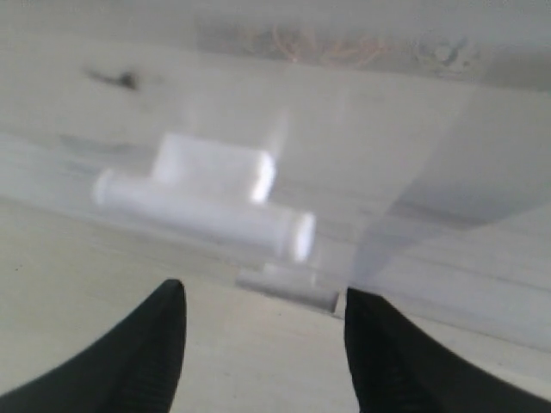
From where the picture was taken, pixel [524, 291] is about 141 mm away.
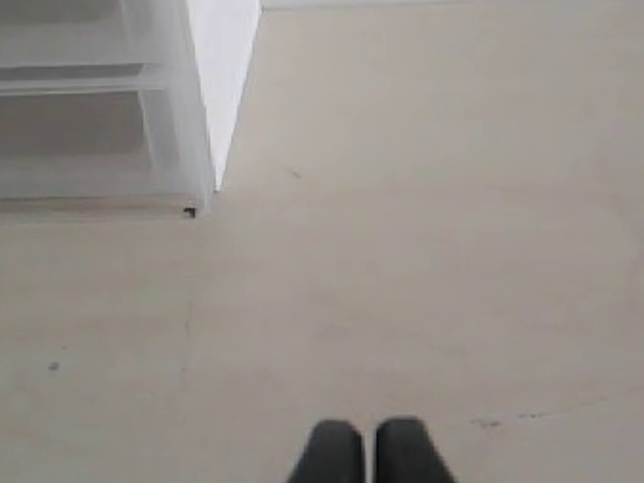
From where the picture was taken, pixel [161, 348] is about 398 mm away.
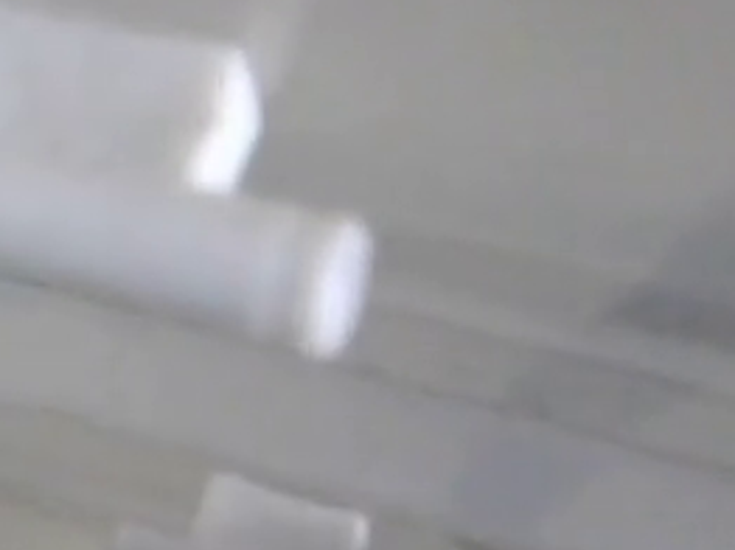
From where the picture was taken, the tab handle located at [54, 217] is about 59 mm away.
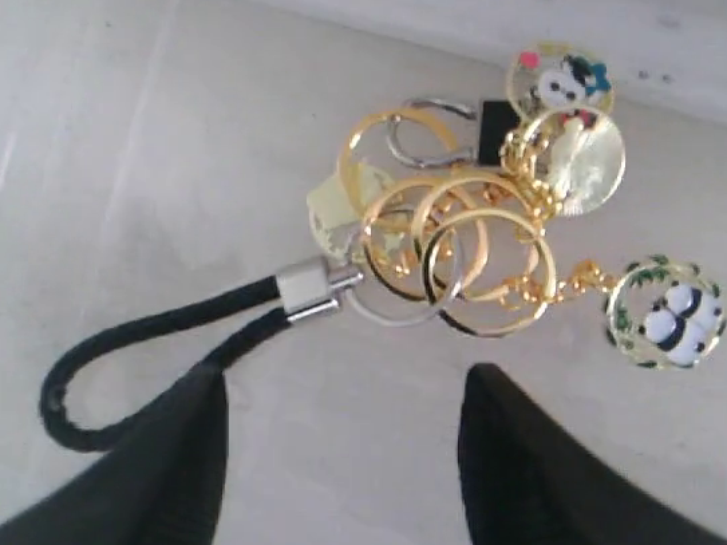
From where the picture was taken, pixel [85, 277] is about 199 mm away.
